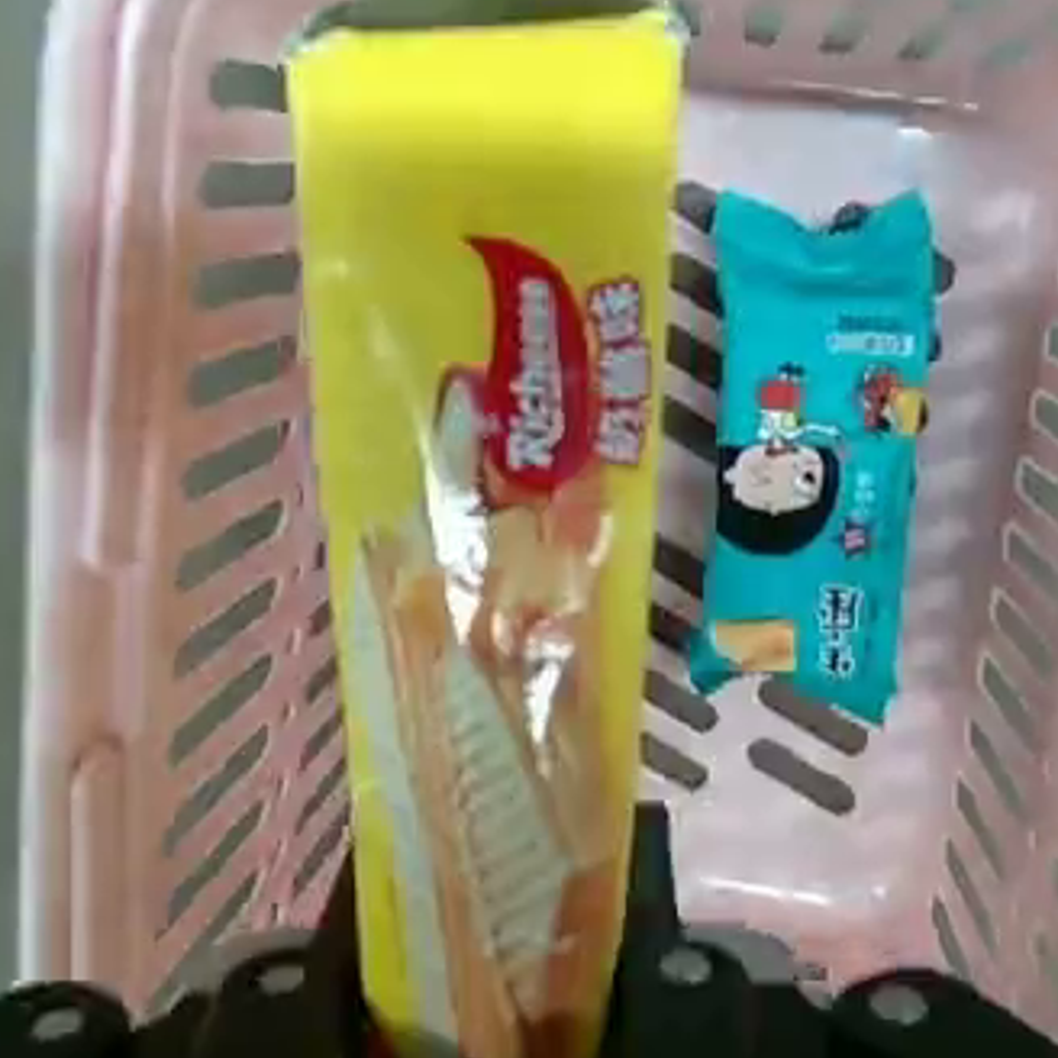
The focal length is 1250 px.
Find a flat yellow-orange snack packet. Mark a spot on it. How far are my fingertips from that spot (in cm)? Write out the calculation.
Where the fingertips would meet: at (523, 856), depth ≈ 15.6 cm
Flat yellow-orange snack packet: at (482, 608), depth ≈ 9.9 cm
Forward = object depth - fingertip depth = 9.9 - 15.6 = -5.7 cm
Right of the fingertips ≈ 0.0 cm
Down from the fingertips ≈ -4.0 cm
Distance = √(forward² + right² + down²) = √((-5.7)² + 0.0² + (-4.0)²) = 7.0 cm
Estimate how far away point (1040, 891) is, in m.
0.259
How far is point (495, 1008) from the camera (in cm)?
10.0
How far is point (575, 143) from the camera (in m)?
0.099
